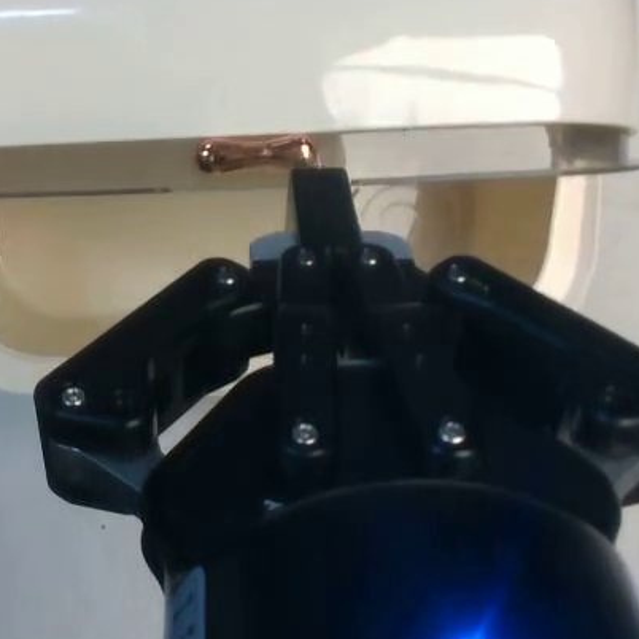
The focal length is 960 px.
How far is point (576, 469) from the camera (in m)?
0.136
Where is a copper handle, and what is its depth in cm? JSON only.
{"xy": [256, 154], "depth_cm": 35.2}
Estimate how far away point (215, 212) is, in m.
0.623
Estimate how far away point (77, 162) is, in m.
0.356
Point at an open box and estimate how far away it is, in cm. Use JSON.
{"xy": [143, 266], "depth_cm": 63.0}
